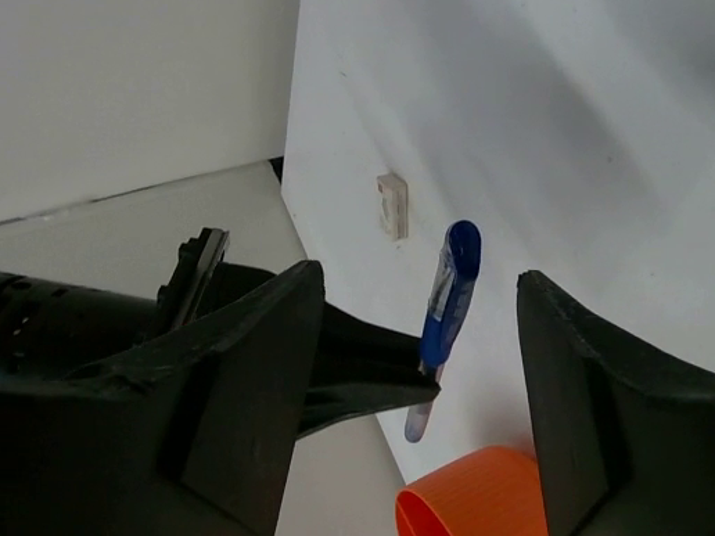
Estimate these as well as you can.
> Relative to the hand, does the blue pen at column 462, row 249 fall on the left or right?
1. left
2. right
2.
